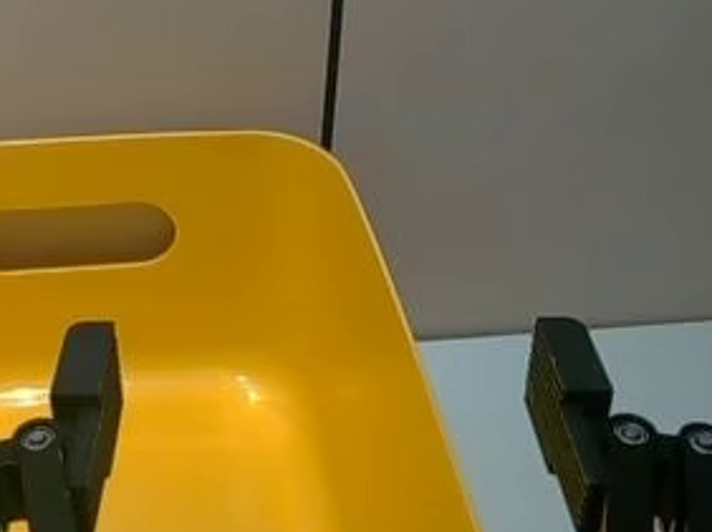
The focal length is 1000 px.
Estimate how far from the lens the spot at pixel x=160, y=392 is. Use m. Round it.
The depth is 0.42 m.

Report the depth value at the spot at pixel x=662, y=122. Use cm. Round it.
About 40 cm from the camera.

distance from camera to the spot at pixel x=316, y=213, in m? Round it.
0.37 m, roughly.

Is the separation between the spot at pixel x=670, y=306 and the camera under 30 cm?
No.

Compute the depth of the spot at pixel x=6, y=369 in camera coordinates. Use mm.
The depth is 405 mm.

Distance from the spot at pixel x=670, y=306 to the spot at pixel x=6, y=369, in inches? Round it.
12 in or so.

